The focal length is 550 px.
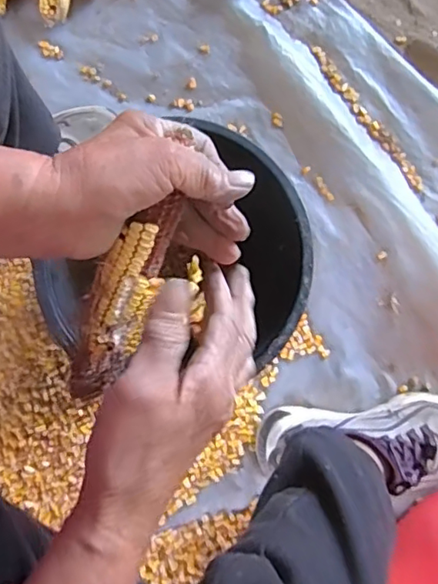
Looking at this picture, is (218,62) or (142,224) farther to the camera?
(218,62)

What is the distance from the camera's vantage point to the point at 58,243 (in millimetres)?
273

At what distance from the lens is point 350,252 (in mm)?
656

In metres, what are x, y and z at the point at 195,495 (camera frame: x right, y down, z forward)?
(-0.031, 0.215, 0.674)

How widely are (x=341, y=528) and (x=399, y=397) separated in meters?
0.22

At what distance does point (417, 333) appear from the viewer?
0.68 m

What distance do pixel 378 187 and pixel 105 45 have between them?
0.37m

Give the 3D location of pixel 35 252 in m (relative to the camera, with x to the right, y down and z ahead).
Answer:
(-0.094, -0.021, 0.273)

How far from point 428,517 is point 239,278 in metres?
0.43

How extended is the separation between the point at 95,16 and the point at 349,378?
1.749 feet

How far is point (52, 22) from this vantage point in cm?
60.1

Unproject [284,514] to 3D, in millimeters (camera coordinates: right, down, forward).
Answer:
(48, 167, 488)

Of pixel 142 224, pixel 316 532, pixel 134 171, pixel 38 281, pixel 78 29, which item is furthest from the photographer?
pixel 78 29

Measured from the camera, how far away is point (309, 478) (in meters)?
0.55

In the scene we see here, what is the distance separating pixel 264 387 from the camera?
2.225 feet

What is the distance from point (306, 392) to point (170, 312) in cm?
42.1

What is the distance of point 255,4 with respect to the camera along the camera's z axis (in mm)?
627

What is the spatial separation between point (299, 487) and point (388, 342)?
8.55 inches

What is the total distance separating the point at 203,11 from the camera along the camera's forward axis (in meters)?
0.63

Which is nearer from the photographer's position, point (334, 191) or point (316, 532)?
point (316, 532)

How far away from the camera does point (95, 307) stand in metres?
0.32

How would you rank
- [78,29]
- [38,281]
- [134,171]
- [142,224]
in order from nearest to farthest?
[134,171] → [142,224] → [38,281] → [78,29]

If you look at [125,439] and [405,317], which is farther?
[405,317]
